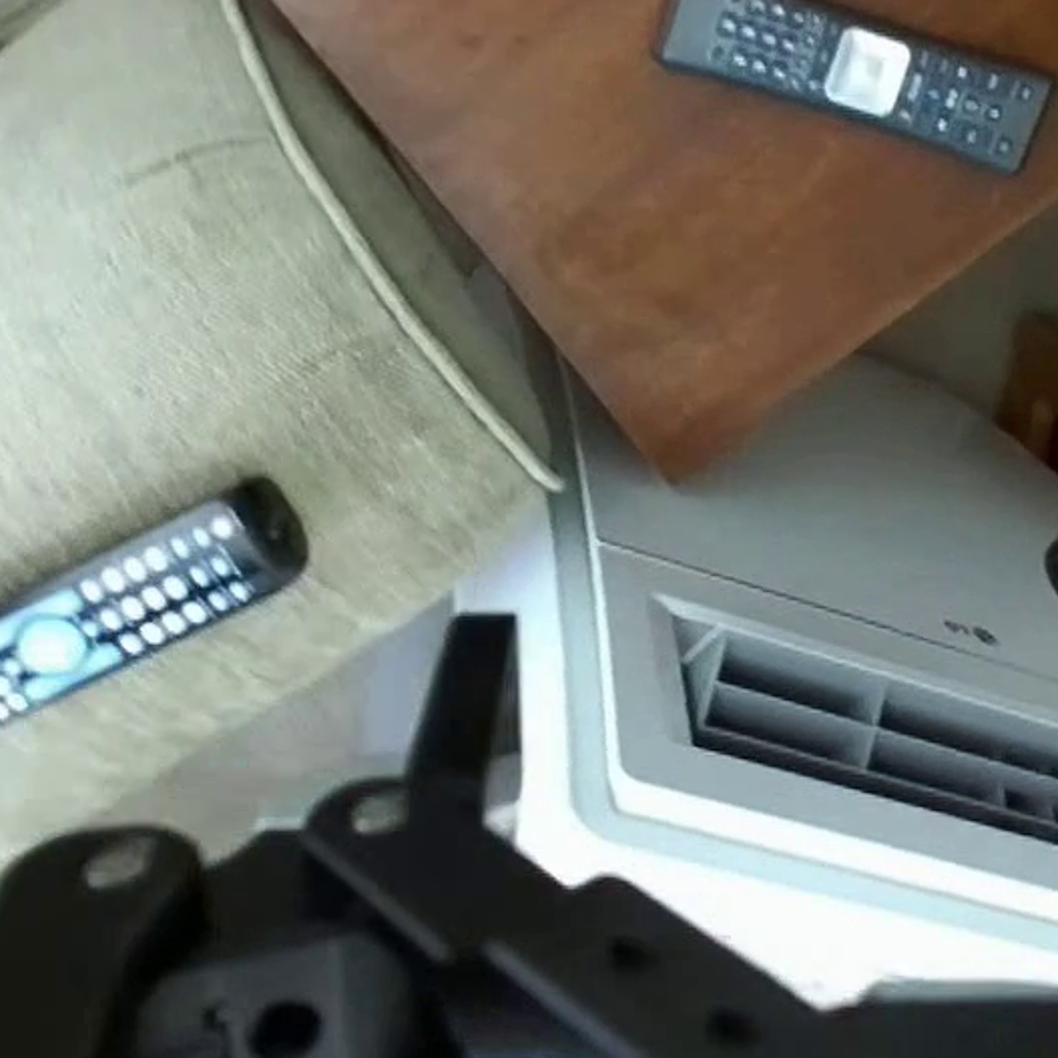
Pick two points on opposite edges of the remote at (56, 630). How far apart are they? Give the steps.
True size ≈ 4.4 cm
Endpoints: (36, 588), (84, 686)
Size in the image = √((84 - 36)² + (686 - 588)²) = 109 px
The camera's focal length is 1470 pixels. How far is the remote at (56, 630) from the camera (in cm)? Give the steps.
Depth = focal length × true size / size in the image = 1470 × 4.4 / 109 = 59.3 cm
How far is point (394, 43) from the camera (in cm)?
68.3
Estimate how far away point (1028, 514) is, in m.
1.111
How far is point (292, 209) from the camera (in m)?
0.602
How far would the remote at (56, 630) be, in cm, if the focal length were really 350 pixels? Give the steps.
Depth = focal length × true size / size in the image = 350 × 4.4 / 109 = 14.1 cm
